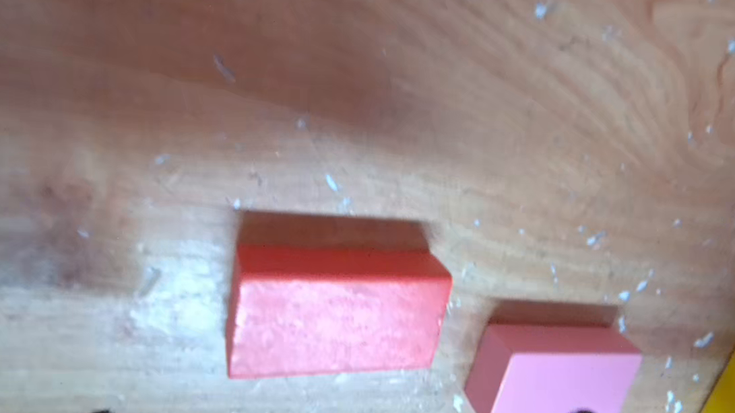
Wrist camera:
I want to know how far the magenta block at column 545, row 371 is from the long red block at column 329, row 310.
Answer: Around 3.2 in, point to point.
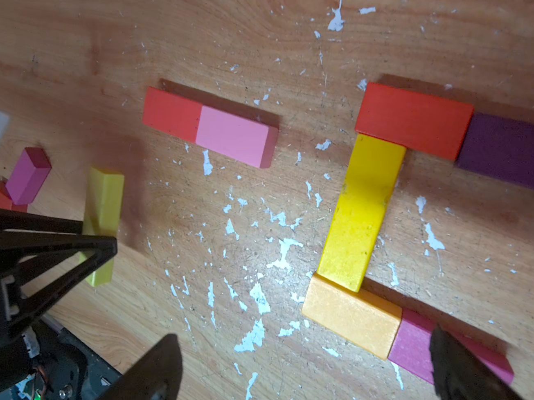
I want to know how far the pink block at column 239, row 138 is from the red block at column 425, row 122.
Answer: Around 4.9 in, point to point.
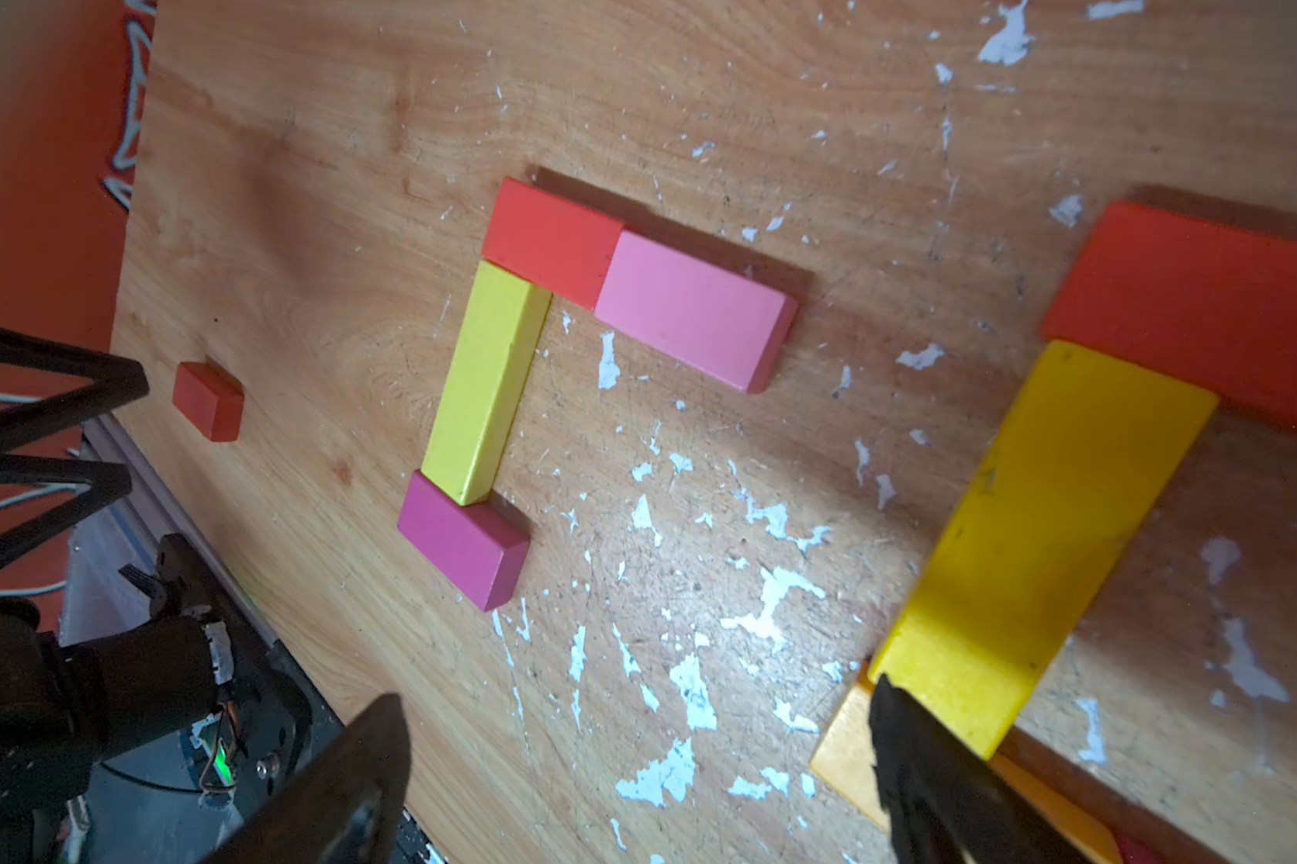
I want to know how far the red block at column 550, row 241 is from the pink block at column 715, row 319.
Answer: Around 2.8 in, point to point.
